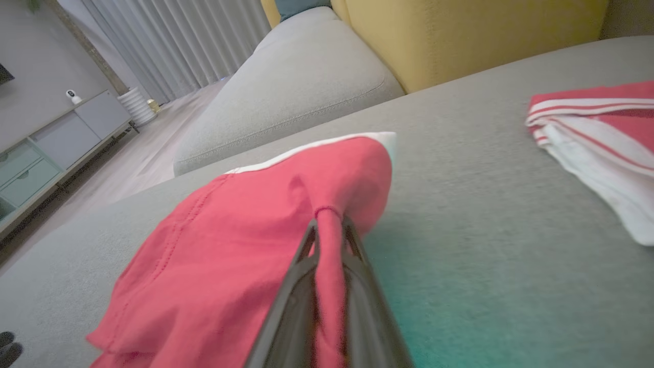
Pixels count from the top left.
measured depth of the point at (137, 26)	2934 millimeters
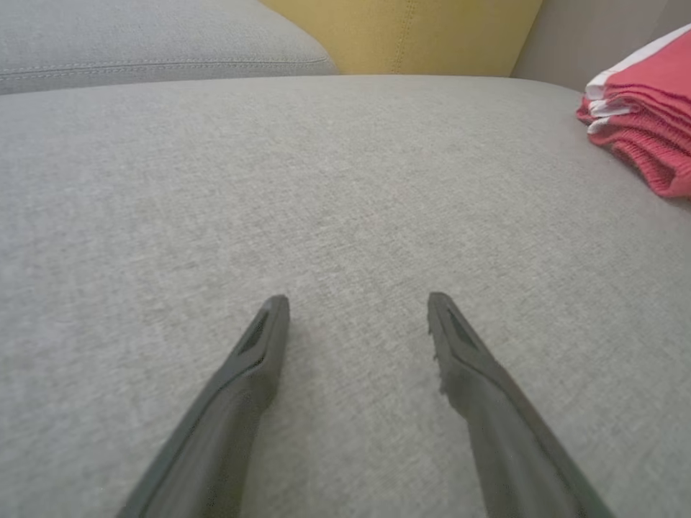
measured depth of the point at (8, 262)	112 millimeters
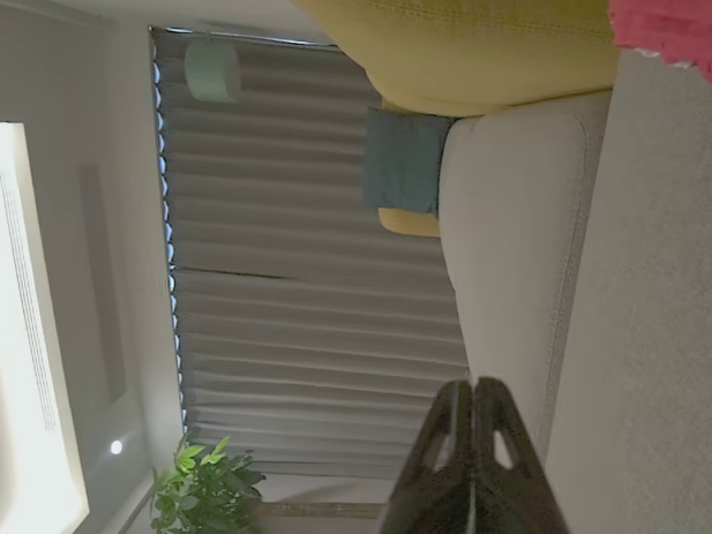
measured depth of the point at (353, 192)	3842 millimeters
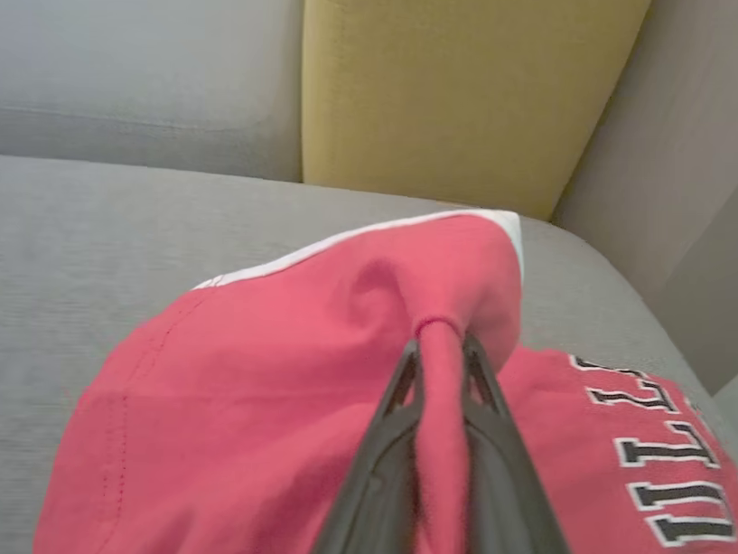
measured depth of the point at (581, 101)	441 millimeters
